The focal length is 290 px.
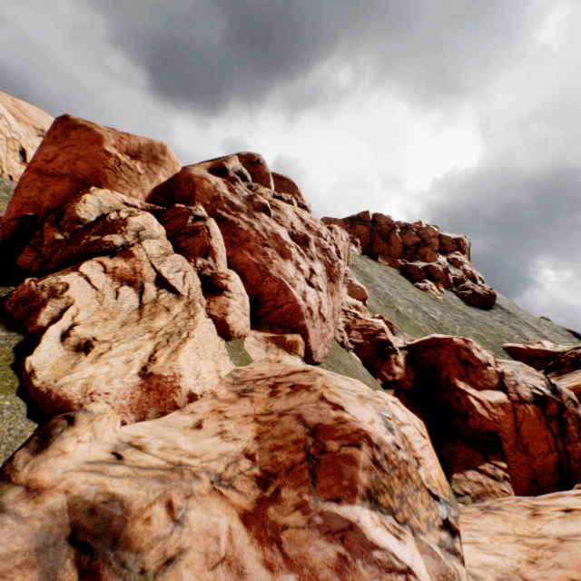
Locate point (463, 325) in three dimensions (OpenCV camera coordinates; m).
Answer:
(27.78, 5.61, 46.66)

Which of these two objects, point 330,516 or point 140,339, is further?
point 140,339

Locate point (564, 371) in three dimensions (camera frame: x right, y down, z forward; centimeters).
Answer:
(2903, 862, 3081)

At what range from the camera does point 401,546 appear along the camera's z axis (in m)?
3.36

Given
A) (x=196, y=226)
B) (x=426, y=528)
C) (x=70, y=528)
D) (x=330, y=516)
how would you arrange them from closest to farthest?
(x=70, y=528) → (x=330, y=516) → (x=426, y=528) → (x=196, y=226)

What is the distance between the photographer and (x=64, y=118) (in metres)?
9.30

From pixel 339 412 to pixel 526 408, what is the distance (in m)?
13.3

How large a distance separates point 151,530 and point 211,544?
697mm

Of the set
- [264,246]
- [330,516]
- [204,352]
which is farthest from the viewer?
[264,246]

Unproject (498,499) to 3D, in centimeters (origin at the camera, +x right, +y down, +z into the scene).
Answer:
(710, 713, 990)

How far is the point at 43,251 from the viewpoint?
6.49 meters

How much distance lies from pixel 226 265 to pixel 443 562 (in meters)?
8.65

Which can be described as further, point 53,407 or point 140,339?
point 140,339

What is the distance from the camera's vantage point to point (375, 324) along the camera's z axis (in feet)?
54.0

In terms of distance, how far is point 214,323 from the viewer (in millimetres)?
7805

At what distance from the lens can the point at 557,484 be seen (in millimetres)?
12141

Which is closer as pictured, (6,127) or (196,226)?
(196,226)

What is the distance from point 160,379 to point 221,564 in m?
2.77

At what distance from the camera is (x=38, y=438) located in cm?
358

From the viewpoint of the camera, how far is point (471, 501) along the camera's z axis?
9953 mm

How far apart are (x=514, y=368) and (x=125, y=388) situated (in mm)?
18702

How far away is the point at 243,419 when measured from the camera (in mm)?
5145

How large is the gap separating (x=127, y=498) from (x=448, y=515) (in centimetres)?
434
